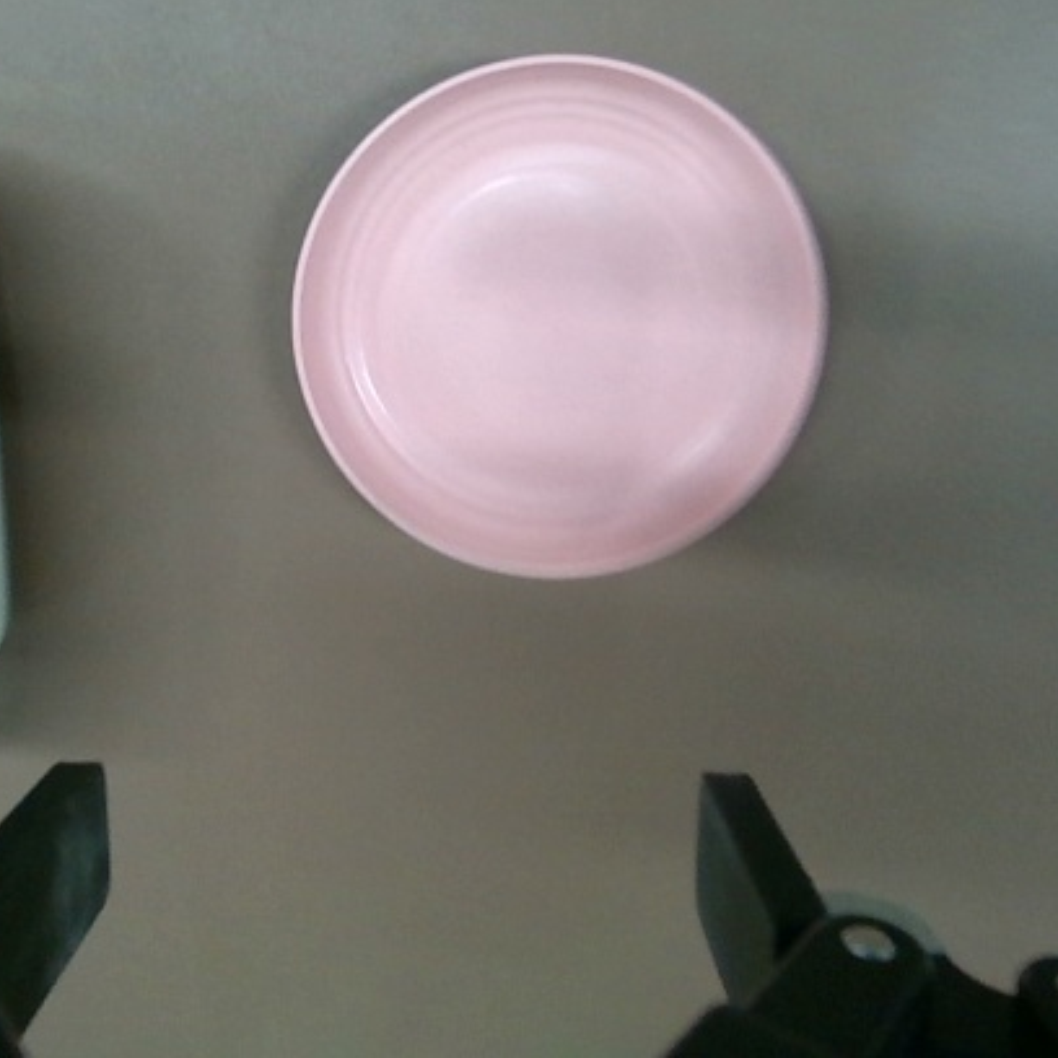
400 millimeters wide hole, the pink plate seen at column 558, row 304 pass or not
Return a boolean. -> true
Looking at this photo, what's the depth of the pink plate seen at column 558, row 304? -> Roughly 394 millimeters.
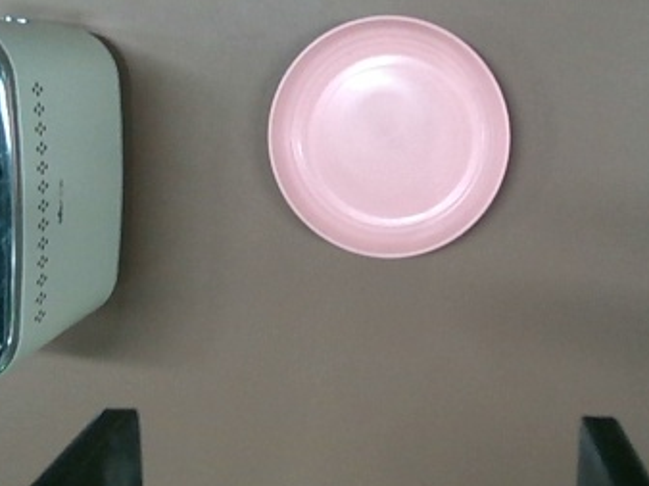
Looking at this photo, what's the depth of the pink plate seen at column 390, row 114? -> Roughly 626 millimeters.
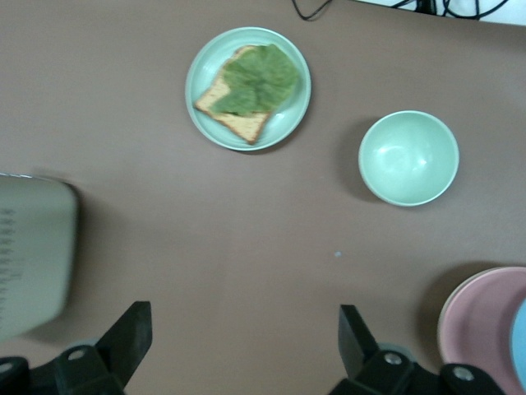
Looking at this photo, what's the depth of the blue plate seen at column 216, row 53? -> Roughly 524 millimeters.
